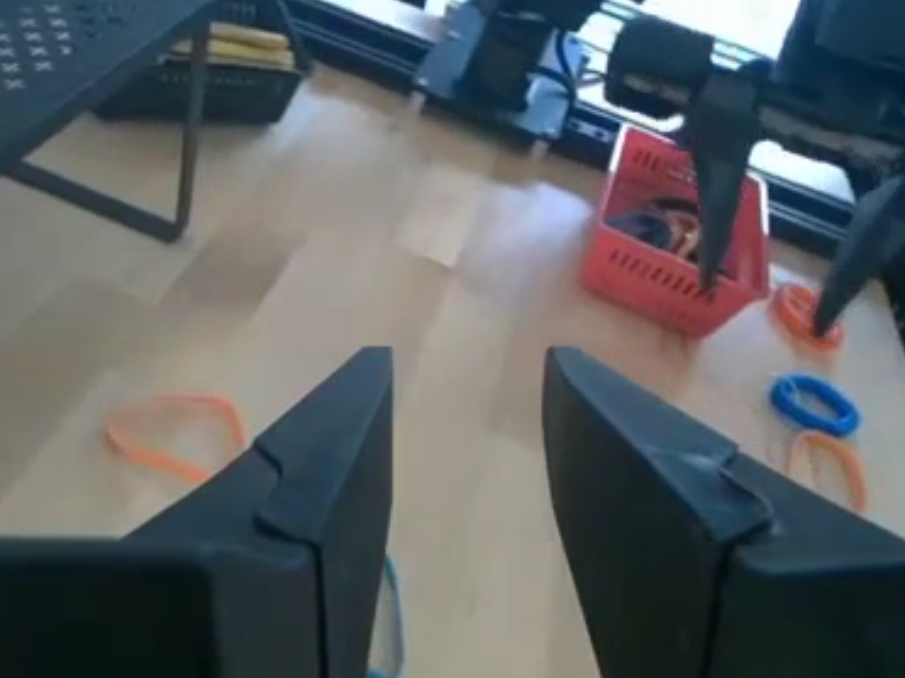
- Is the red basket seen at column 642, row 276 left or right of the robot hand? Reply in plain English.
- For the red basket seen at column 642, row 276, it's right.
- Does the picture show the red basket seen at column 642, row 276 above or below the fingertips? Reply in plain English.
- The red basket seen at column 642, row 276 appears above the fingertips in the picture.
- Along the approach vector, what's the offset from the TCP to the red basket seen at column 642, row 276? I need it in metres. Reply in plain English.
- Something like 0.369 meters.
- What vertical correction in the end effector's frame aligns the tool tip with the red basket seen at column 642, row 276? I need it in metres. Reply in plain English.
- You'd move 0.134 meters down.
